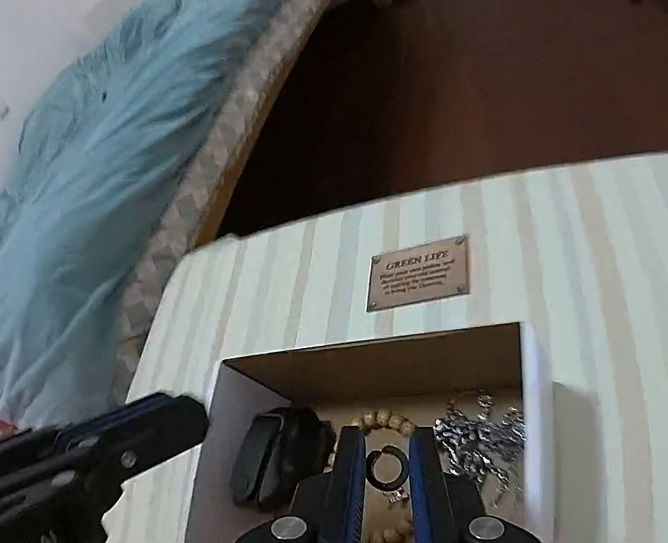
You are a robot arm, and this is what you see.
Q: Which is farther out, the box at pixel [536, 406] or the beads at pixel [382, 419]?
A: The beads, I'd say.
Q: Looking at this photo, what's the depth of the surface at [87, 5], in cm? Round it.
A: The camera is 200 cm from the surface at [87, 5].
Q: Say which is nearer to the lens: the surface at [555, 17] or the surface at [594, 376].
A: I'd say the surface at [594, 376].
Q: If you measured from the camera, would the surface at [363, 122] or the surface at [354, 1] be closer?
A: Closer: the surface at [363, 122]
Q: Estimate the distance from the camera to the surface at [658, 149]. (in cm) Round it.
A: Estimated at 75 cm.
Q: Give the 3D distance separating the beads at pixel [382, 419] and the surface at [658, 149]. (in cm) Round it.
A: Approximately 89 cm.
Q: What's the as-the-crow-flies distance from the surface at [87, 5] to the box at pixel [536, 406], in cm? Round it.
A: About 291 cm.
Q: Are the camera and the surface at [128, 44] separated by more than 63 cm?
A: yes
